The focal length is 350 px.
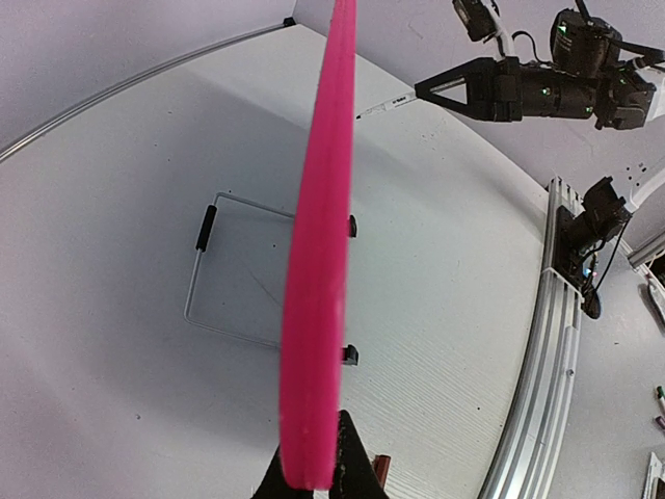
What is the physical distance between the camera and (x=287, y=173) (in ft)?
1.50

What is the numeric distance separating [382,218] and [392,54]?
488 mm

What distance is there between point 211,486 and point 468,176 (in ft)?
1.94

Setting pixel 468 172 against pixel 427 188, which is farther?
pixel 468 172

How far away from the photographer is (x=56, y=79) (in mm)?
370

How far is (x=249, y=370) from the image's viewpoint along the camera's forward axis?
309 mm

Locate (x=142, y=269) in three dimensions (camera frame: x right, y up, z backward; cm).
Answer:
(-18.3, -2.7, -32.7)

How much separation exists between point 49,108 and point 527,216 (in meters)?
0.82

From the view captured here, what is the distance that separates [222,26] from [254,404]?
0.68 metres

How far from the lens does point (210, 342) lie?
31.1 cm

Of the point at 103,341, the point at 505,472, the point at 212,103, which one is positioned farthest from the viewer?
the point at 212,103

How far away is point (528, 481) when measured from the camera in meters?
0.30

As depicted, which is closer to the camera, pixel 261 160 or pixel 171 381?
pixel 171 381

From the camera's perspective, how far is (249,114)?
1.652 feet

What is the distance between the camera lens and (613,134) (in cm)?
54.3

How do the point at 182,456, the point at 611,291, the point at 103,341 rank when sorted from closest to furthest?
1. the point at 182,456
2. the point at 103,341
3. the point at 611,291

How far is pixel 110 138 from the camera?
403 millimetres

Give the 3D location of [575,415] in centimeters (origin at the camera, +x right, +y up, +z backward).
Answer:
(35.3, -24.1, -36.9)

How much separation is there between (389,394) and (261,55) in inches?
24.44

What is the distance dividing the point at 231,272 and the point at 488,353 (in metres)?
0.32

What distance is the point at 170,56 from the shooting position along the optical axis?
0.55 meters

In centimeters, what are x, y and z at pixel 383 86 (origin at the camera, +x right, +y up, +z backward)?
(12.5, 32.3, -67.7)

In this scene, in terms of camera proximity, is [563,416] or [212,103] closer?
[563,416]
